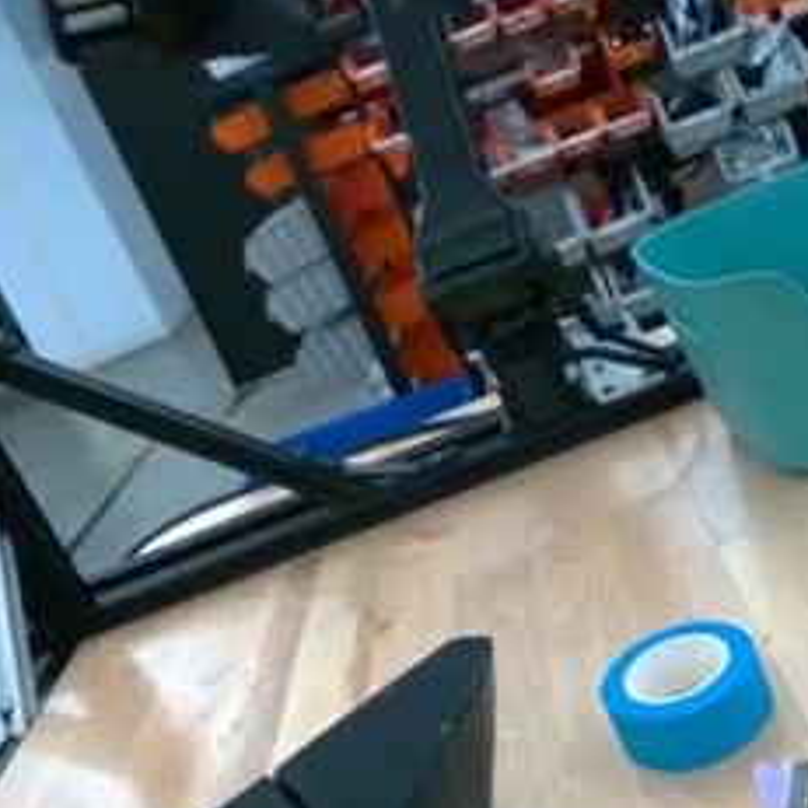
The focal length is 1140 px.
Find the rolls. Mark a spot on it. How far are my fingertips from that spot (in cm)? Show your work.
Where the fingertips would meet: pixel (670, 678), depth: about 10.9 cm
Rolls: pixel (683, 690), depth: about 45.5 cm
Ahead = object depth - fingertip depth = 45.5 - 10.9 = 34.6 cm
Right of the fingertips: about 3.9 cm
Down from the fingertips: about 6.4 cm
Total distance = sqrt(ahead^2 + right^2 + down^2) = sqrt(34.6^2 + 3.9^2 + 6.4^2) = 35.4 cm
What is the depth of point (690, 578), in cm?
54.7
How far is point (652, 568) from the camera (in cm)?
57.3
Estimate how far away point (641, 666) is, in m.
0.454
